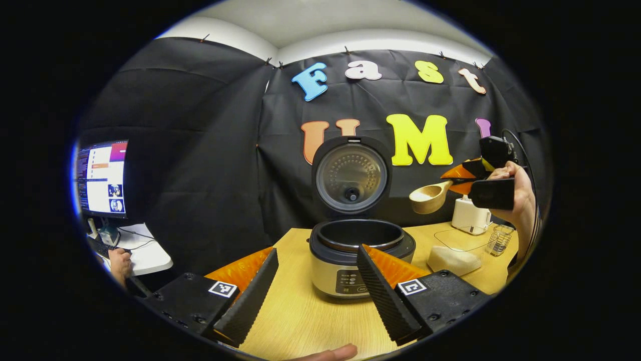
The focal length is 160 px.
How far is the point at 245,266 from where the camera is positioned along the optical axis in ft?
0.31

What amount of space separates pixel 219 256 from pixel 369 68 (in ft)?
4.75

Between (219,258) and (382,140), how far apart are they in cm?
106.7

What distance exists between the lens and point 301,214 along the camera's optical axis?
80.7 centimetres

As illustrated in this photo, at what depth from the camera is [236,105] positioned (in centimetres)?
71.1

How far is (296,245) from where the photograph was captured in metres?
0.54

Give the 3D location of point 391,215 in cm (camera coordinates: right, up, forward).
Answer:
(33.9, -17.7, 68.6)

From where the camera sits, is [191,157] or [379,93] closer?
[191,157]

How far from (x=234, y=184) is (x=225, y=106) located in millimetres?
497

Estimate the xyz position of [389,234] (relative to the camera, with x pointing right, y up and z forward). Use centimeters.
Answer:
(16.7, -14.2, 33.8)

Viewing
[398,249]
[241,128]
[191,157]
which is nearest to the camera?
[398,249]

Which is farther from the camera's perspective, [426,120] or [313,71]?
[313,71]

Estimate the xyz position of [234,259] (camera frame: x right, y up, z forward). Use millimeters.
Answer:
(-469, -480, 684)

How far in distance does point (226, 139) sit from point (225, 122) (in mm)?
111

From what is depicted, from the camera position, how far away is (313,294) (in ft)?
0.87

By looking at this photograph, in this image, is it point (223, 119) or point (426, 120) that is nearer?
point (426, 120)

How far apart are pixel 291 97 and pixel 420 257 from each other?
43.19 inches

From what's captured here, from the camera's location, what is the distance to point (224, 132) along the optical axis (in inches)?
26.66

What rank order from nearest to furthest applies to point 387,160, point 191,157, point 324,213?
point 387,160, point 324,213, point 191,157

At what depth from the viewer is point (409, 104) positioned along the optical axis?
61.3 cm

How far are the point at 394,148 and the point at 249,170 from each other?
74.8 centimetres

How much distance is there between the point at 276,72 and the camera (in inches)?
34.11

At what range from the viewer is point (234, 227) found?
2.326 feet
